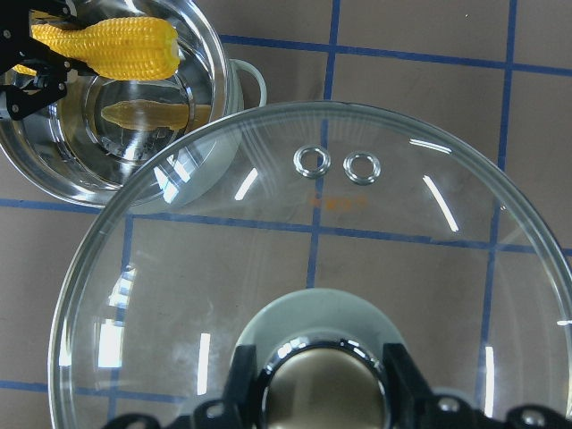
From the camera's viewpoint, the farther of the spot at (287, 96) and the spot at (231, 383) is the spot at (287, 96).
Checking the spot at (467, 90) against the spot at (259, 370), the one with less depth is the spot at (259, 370).
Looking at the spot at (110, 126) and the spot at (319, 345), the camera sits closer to the spot at (319, 345).
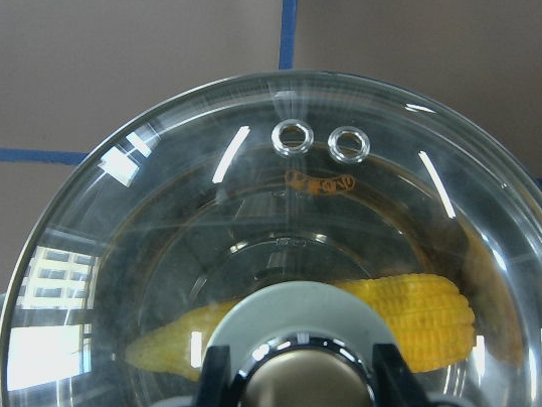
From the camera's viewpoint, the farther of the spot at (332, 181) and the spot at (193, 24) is the spot at (193, 24).
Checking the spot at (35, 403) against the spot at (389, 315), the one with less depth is the spot at (35, 403).
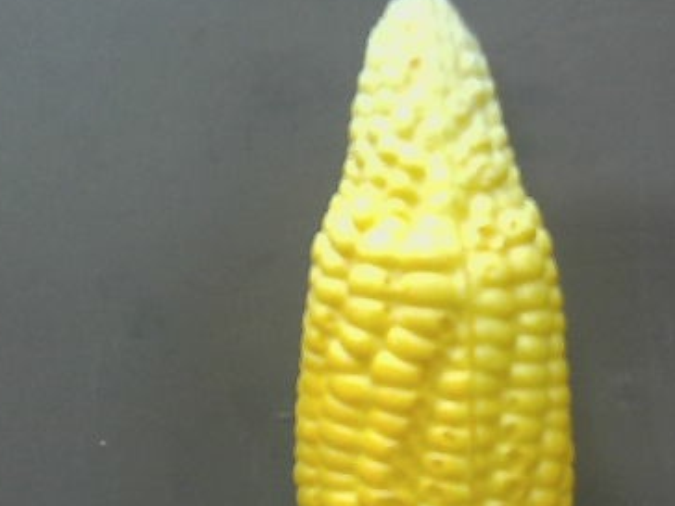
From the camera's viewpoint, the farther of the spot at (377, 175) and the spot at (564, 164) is the spot at (564, 164).
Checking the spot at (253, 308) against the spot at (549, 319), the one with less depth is the spot at (549, 319).
